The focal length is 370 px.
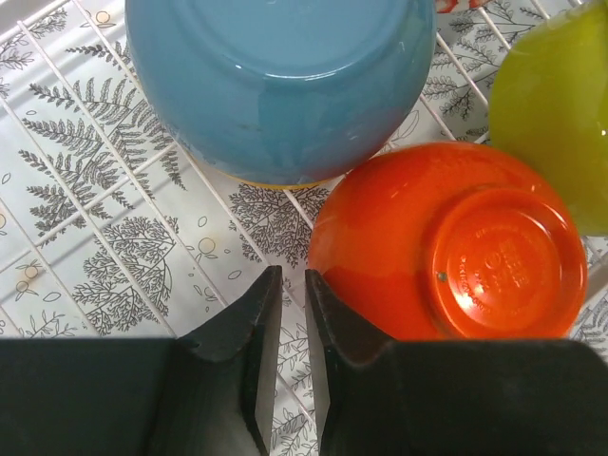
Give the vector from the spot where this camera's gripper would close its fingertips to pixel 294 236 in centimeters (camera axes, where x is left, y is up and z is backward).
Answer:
(0.0, 1.5, -6.4)

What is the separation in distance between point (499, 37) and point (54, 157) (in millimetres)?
273

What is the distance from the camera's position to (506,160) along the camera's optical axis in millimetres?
134

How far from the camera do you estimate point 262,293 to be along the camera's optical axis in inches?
4.42

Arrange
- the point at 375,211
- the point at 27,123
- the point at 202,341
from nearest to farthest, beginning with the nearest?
the point at 202,341
the point at 375,211
the point at 27,123

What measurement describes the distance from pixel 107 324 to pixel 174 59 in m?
0.152

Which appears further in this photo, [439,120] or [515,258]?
[439,120]

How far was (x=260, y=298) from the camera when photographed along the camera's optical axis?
0.107 meters

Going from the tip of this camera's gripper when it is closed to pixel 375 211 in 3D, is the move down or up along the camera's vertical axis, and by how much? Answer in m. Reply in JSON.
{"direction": "up", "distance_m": 0.025}

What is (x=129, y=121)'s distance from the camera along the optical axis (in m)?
0.209

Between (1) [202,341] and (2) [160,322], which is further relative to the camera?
(2) [160,322]

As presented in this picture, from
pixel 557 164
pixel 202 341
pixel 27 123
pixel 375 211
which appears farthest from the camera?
pixel 27 123

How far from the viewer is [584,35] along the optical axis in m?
0.142

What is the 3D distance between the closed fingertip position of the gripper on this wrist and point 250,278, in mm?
66

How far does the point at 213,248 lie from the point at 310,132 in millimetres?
111

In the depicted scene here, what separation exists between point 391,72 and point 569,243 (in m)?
0.078

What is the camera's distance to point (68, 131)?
0.675 ft

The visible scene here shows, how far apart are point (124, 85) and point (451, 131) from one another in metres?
0.193

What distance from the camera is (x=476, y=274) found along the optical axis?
0.114 meters

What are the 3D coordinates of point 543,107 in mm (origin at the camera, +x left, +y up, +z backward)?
(-101, 51, -151)

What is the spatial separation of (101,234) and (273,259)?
0.314 ft

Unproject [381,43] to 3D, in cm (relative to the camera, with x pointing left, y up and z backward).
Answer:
(-2.5, 5.5, -10.9)

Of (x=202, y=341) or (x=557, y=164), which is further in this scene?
(x=557, y=164)

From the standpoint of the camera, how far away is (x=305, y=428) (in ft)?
0.686

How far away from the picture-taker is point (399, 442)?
0.112ft

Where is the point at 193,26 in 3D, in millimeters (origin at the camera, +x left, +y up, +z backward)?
(30, 59, -107)

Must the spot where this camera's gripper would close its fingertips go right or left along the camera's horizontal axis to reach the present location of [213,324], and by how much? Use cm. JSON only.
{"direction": "left", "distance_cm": 1.8}
